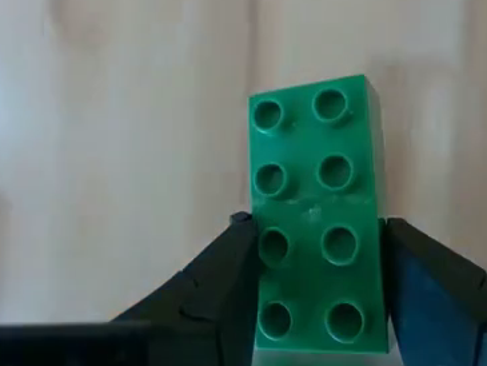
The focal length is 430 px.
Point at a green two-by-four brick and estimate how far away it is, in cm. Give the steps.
Position in the image: (316, 205)
Endpoints: (312, 83), (322, 352)
Size in pixels = sqrt((322 - 312)^2 + (352 - 83)^2) = 269 px
Real size ≈ 6.0 cm
Distance from the camera = focal length * real size / size in pixels = 430 * 6.0 / 269 = 9.6 cm
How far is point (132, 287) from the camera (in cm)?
22.9
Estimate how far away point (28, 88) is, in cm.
23.9
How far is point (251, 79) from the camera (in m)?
0.218
